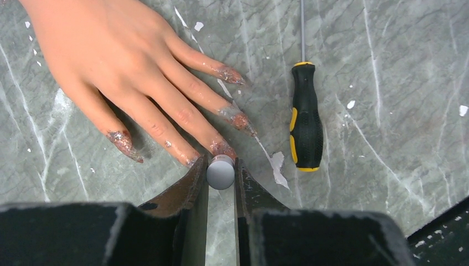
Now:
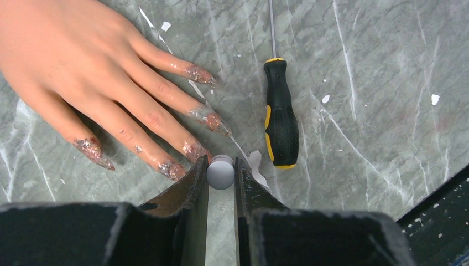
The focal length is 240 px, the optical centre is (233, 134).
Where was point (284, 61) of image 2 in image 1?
[313, 65]
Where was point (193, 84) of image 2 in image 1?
[221, 83]
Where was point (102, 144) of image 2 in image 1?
[132, 137]
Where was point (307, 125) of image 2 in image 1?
[330, 129]
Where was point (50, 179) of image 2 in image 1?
[81, 168]
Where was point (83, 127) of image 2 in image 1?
[116, 120]
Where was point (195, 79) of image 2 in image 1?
[225, 79]
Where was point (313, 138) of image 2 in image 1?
[336, 143]
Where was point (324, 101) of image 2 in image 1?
[349, 107]
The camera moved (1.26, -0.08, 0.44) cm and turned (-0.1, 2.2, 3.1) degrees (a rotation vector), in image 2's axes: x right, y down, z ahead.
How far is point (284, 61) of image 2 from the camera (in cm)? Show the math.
Same point in image 1: (313, 65)
Lens distortion: small
Without the rotation = (313, 65) rotated by (0.1, -2.2, -3.1) degrees = (299, 61)
Parallax in x = 299 − 284 = 15 px
Pixels from centre = 299 − 233 = 66 px
Depth = (focal length × move right − pixels from centre × move ahead) ÷ parallax = (240 × 1.26 − 66 × 0.44) ÷ 15 = (302.4 − 29.04) ÷ 15 = 273.36 ÷ 15 = 18.2 cm
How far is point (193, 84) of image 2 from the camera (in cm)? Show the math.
Same point in image 1: (221, 83)
Lens distortion: small
Without the rotation = (221, 83) rotated by (0.1, -2.2, -3.1) degrees = (209, 83)
Parallax in x = 209 − 193 = 16 px
Pixels from centre = 209 − 233 = -24 px
Depth = (focal length × move right − pixels from centre × move ahead) ÷ parallax = (240 × 1.26 − (-24) × 0.44) ÷ 16 = (302.4 − (-10.56)) ÷ 16 = 312.96 ÷ 16 = 19.6 cm
